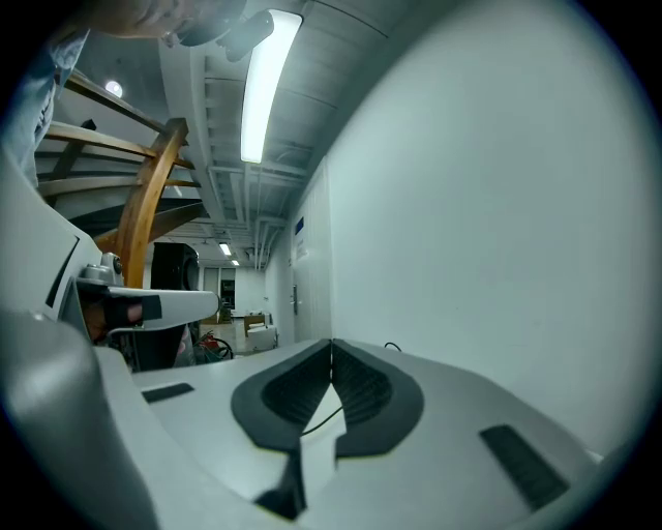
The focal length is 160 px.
- camera depth of pixel (213, 229): 2.6 metres
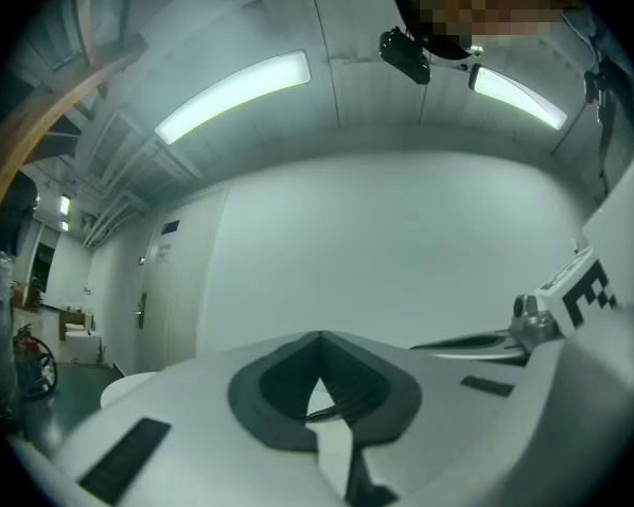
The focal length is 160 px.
- camera depth of pixel (444, 279): 0.6 metres
